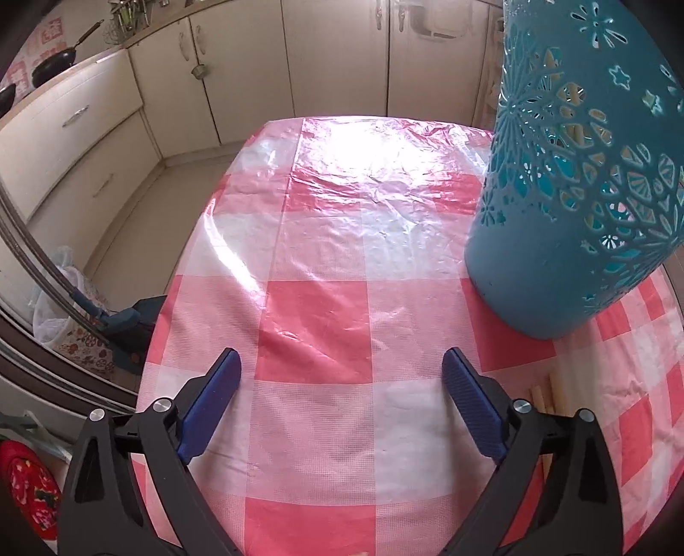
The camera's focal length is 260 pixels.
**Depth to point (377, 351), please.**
roughly 12.0 cm

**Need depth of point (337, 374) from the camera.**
roughly 11.4 cm

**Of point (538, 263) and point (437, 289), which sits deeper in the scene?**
point (437, 289)

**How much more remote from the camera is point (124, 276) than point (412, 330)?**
roughly 57.8 cm

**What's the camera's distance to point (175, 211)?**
roughly 87.1 cm

